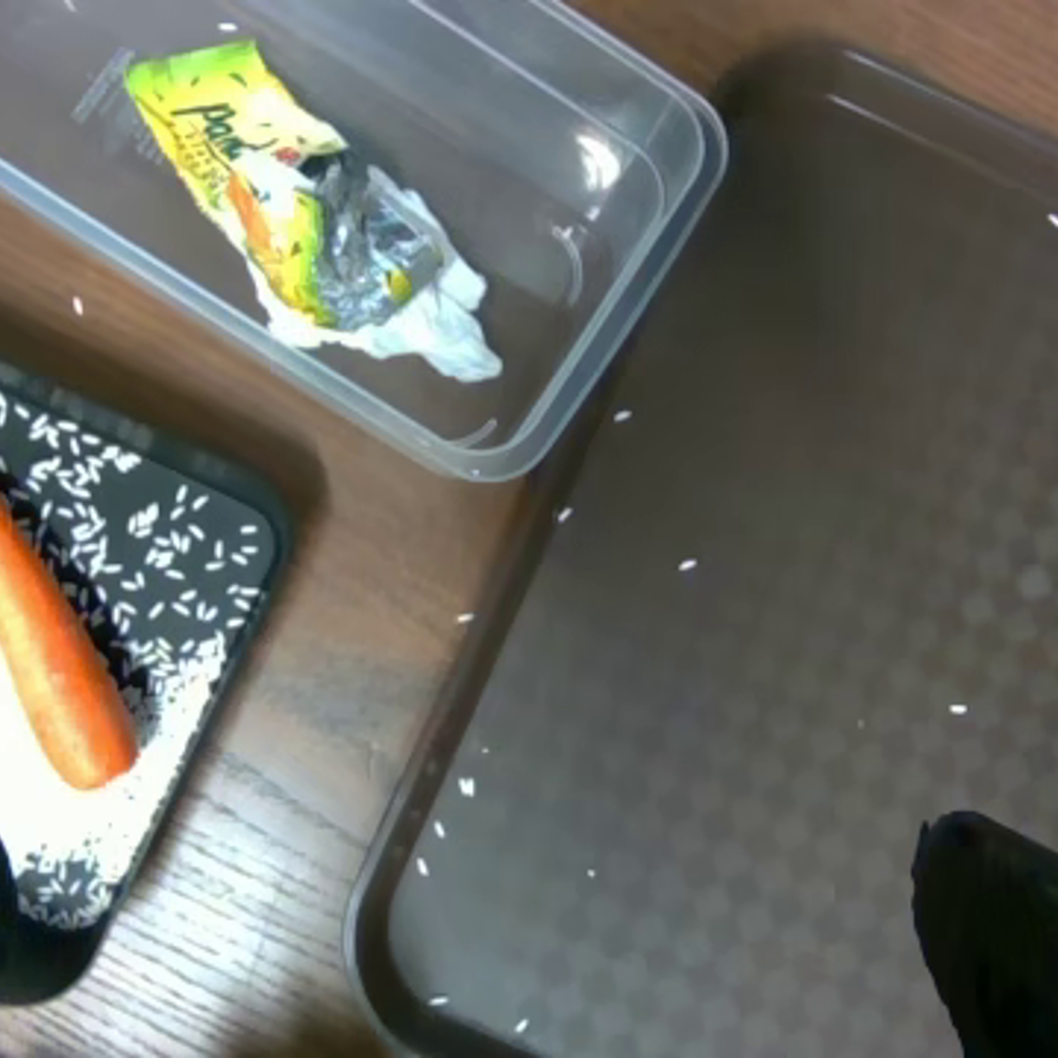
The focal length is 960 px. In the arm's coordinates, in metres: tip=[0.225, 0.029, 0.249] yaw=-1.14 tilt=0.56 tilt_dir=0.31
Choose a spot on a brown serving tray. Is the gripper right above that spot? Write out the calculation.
Brown serving tray: pixel (944, 571)
Going straight down, the gripper lands at: (407, 692)
Offset right in the picture ≈ 0.204 m
Offset up in the picture ≈ 0.047 m
Picture right, in the arm's axes = (cos(yaw), sin(yaw)) = (cos(-1.14), sin(-1.14)) = (0.418, -0.909)
Picture up, in the arm's axes = (-sin(yaw), cos(yaw)) = (0.909, 0.418)
Move = offset right · picture right + offset up · picture up = 0.204 · (0.418, -0.909) + 0.047 · (0.909, 0.418) = (0.128, -0.166) m
New position = tip + move = (0.225, 0.029) + (0.128, -0.166) = (0.353, -0.137) m
Length of the move = √(0.128² + (-0.166)²) = 0.210 m
Lined up (within 0.02 m)? 0.210 ≥ 0.02, so no
